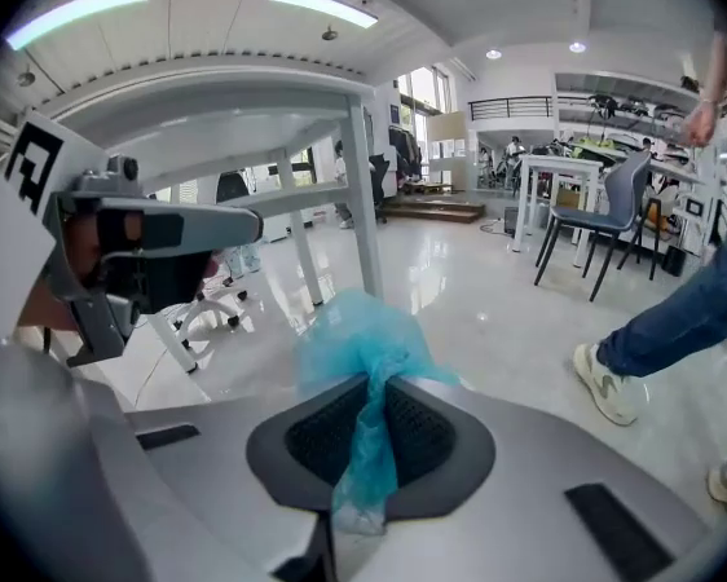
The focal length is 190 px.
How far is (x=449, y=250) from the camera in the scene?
1.551m

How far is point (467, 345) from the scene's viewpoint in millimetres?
668

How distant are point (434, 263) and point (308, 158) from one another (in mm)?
3259

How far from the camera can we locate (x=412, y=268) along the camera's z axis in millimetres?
1329

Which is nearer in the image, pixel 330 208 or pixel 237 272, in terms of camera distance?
pixel 237 272

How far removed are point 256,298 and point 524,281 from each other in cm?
173.7

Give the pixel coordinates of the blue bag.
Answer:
(355, 345)

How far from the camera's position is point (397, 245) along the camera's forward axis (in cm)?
182.6

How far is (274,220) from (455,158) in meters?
4.168

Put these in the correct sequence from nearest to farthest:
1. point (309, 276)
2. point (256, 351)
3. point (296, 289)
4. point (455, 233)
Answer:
point (256, 351), point (309, 276), point (296, 289), point (455, 233)

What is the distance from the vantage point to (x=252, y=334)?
93.8 centimetres

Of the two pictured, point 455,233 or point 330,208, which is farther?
point 330,208

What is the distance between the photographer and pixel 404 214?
3.002m

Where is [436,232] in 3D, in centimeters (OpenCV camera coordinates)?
(82.5, -66.7, 206.5)

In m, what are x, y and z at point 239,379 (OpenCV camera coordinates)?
(-0.501, 0.360, 0.695)

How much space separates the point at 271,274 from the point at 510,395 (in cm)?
175.7

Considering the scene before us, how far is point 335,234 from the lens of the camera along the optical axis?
252.7cm

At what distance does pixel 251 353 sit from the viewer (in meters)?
0.820
